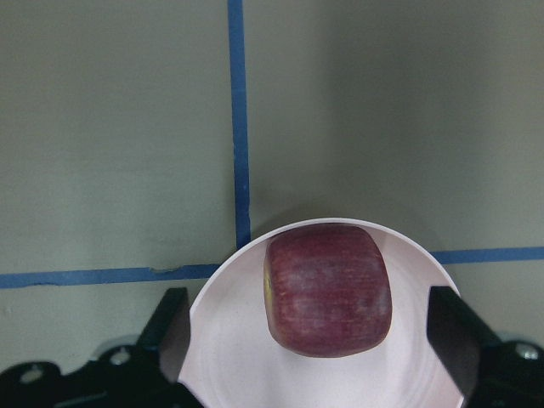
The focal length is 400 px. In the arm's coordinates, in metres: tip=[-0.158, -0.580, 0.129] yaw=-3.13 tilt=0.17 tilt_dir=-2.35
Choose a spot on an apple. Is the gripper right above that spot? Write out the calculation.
Apple: pixel (327, 292)
Going straight down, the gripper lands at: (292, 268)
Offset right in the image ≈ 0.017 m
Offset up in the image ≈ -0.010 m
Image right, in the arm's axes = (cos(yaw), sin(yaw)) = (cos(-3.13), sin(-3.13)) = (-1.000, -0.012)
Image up, in the arm's axes = (-sin(yaw), cos(yaw)) = (0.012, -1.000)
Move = offset right × image right + offset up × image up = 0.017 × (-1.000, -0.012) + (-0.010) × (0.012, -1.000) = (-0.017, 0.010) m
Target = tip + move = (-0.158, -0.580) + (-0.017, 0.010) = (-0.175, -0.570) m
Length of the move = √((-0.017)² + 0.010²) = 0.01972 m
Lined up (within 0.02 m)? 0.01972 < 0.02, so yes
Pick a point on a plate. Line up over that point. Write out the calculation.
Plate: pixel (236, 367)
Going straight down, the gripper lands at: (292, 268)
Offset right in the image ≈ -0.031 m
Offset up in the image ≈ -0.086 m
Image right, in the arm's axes = (cos(yaw), sin(yaw)) = (cos(-3.13), sin(-3.13)) = (-1.000, -0.012)
Image up, in the arm's axes = (-sin(yaw), cos(yaw)) = (0.012, -1.000)
Move = offset right × image right + offset up × image up = -0.031 × (-1.000, -0.012) + (-0.086) × (0.012, -1.000) = (0.030, 0.086) m
Target = tip + move = (-0.158, -0.580) + (0.030, 0.086) = (-0.128, -0.494) m
Length of the move = √(0.030² + 0.086²) = 0.091 m
Lined up before moving (within 0.02 m)? 0.091 ≥ 0.02, so no
